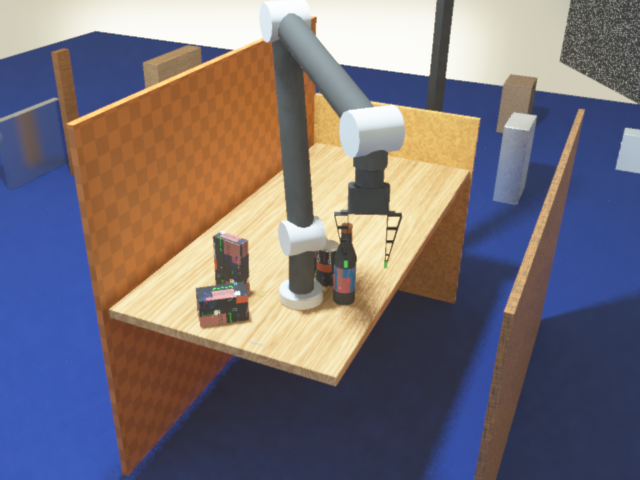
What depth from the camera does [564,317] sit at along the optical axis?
297.4cm

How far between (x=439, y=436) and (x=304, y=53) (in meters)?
1.402

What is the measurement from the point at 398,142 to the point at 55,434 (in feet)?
5.325

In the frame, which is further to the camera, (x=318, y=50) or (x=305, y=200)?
(x=305, y=200)

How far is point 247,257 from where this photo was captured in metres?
1.916

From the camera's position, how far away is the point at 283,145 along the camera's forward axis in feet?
5.762

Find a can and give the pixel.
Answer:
(326, 263)

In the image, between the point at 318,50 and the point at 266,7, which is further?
the point at 266,7

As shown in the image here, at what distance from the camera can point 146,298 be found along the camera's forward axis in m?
1.927

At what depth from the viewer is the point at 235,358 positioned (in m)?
2.691

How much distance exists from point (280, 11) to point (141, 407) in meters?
1.255

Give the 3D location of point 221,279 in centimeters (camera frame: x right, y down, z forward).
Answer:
(-27.4, 11.0, 196.3)

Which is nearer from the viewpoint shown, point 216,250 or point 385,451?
point 216,250

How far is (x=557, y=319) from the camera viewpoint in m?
2.960

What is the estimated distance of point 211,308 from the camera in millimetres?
1799

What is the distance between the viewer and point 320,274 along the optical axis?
1.978 meters

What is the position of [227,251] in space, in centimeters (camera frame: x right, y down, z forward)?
(-24.9, 3.1, 190.3)

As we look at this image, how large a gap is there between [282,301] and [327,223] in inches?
19.56

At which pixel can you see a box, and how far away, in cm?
[231,259], 190.8 cm
